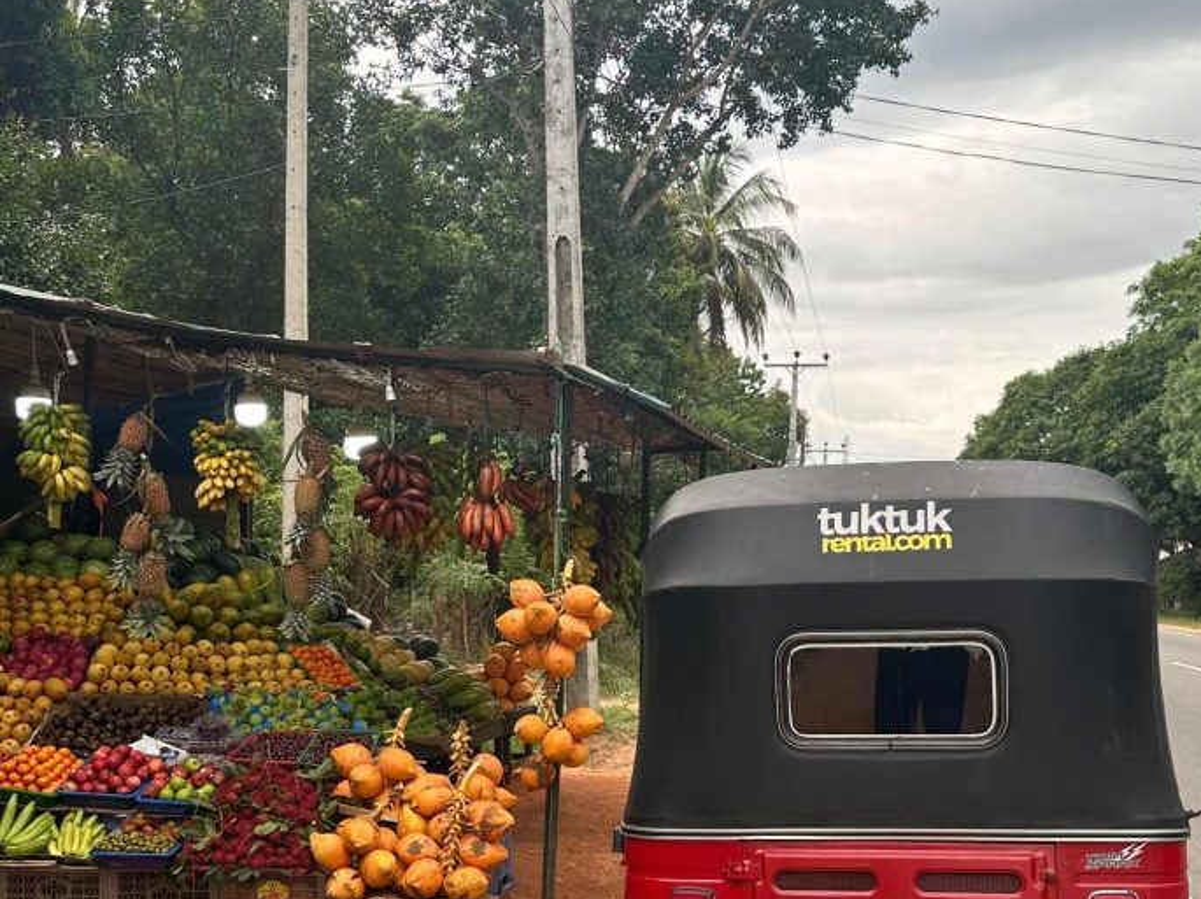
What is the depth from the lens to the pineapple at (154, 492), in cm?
853.9
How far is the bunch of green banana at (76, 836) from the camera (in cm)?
765.0
